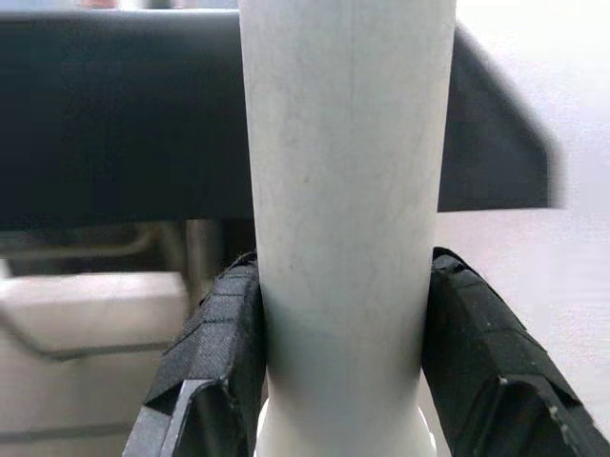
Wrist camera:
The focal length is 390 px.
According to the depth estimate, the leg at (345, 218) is 6.4cm from the camera.
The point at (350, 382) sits 7.6cm from the camera.
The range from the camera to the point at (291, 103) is 6.0cm.
